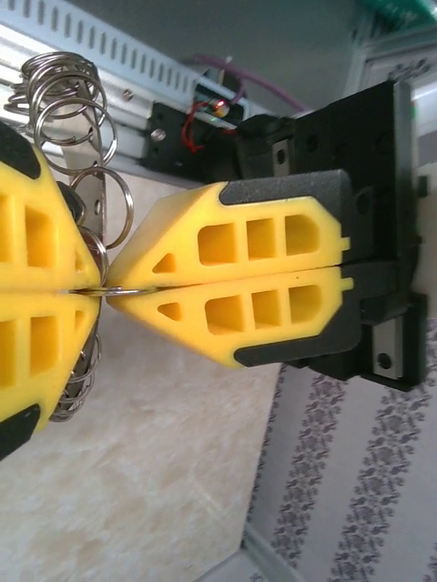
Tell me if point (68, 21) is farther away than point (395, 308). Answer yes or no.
Yes.
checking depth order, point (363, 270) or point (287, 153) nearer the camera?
Closer: point (363, 270)
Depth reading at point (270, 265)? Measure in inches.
Approximately 3.8 in.
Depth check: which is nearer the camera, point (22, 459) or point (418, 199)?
Point (418, 199) is nearer the lens.
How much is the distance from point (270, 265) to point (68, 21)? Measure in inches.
13.7 in or so.
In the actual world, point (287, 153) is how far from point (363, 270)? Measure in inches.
Roughly 2.5 in in a straight line.
